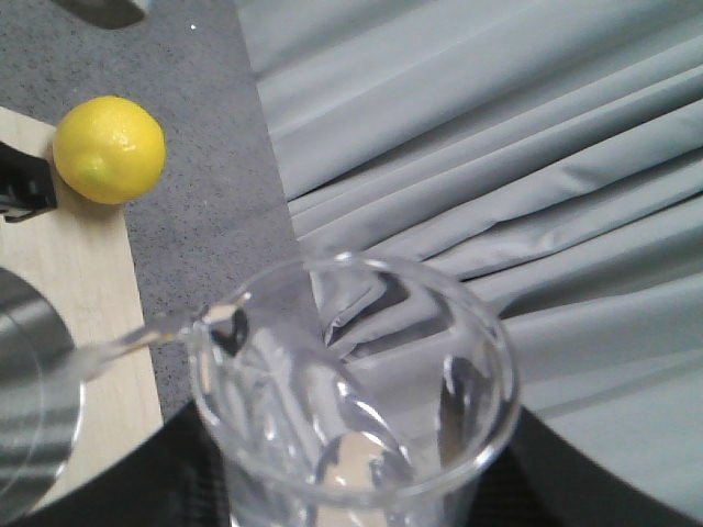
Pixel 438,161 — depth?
~26.0 in
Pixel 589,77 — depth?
~25.0 in
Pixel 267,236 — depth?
~25.7 in
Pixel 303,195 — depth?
~29.7 in
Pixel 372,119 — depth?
~28.0 in
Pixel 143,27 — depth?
~22.0 in
